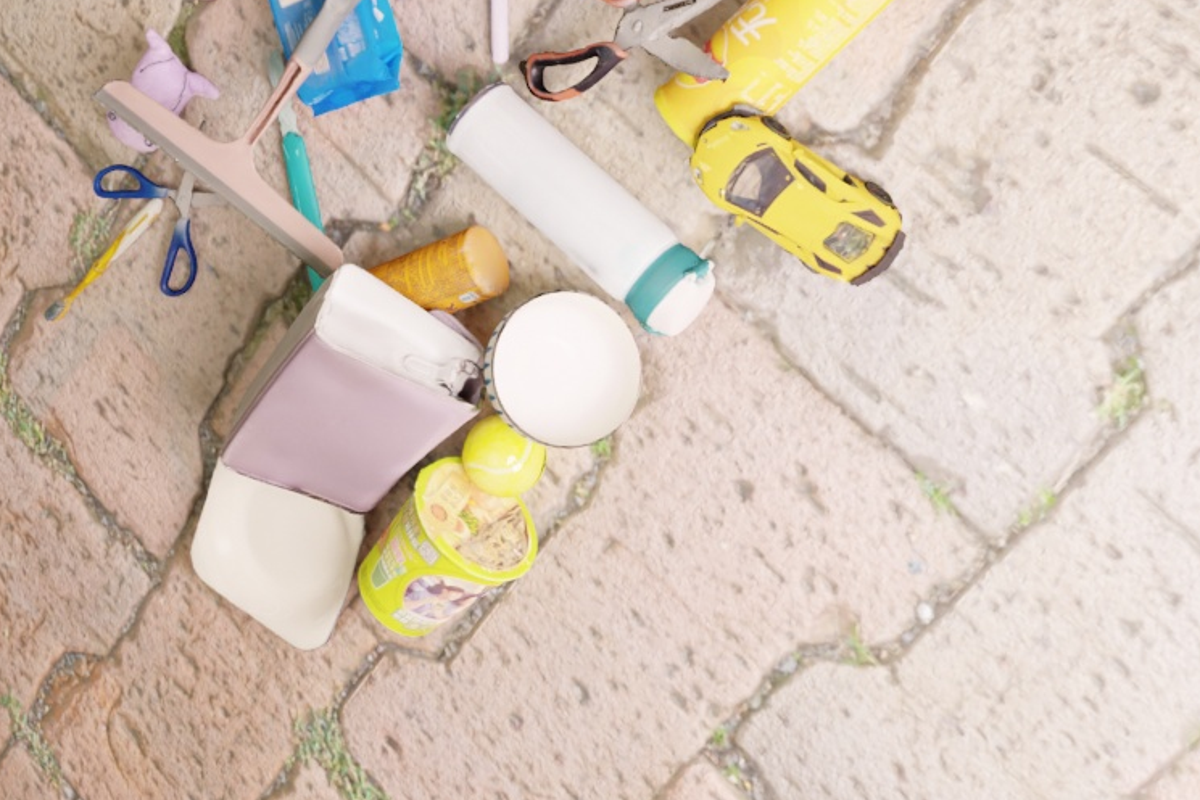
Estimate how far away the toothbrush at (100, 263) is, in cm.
137.7
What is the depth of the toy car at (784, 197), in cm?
98.8
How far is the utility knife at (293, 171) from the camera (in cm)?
124.5
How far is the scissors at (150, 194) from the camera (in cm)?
131.4
